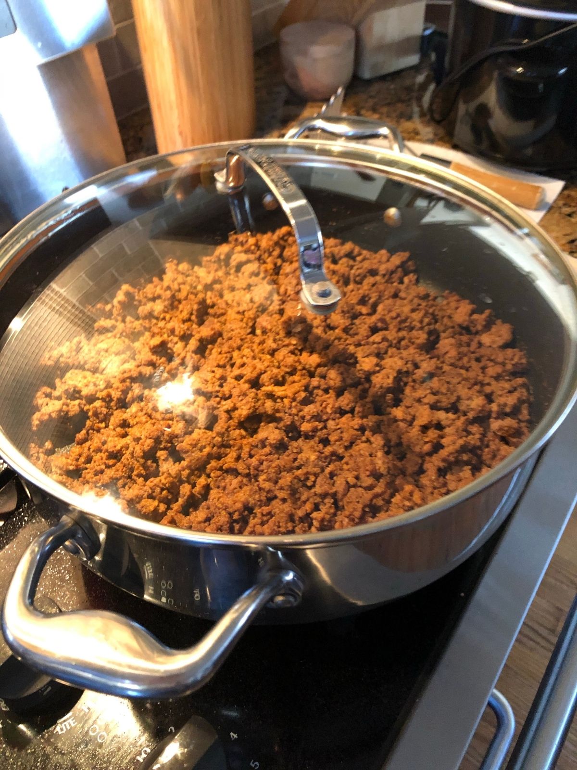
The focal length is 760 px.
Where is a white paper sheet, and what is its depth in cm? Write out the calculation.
Location: (496, 169)
Endpoints: (406, 142), (556, 196)
Apparent span = √((556 - 406)² + (196 - 142)²) = 159 px
True span ≈ 13.6 cm
Depth = focal length · true span / apparent span = 760 · 13.6 / 159 = 65.0 cm
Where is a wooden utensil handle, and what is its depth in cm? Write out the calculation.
Location: (505, 186)
Endpoints: (451, 165), (542, 201)
Apparent span = √((542 - 451)² + (201 - 165)²) = 98 px
True span ≈ 7.7 cm
Depth = focal length · true span / apparent span = 760 · 7.7 / 98 = 59.7 cm
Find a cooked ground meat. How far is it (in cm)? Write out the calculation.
Location: (282, 392)
Endpoints: (39, 408), (524, 381)
Apparent span = √((524 - 39)² + (408 - 381)²) = 486 px
True span ≈ 26.7 cm
Depth = focal length · true span / apparent span = 760 · 26.7 / 486 = 41.8 cm
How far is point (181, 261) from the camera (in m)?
0.490
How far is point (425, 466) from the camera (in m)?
0.391
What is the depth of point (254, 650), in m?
0.420
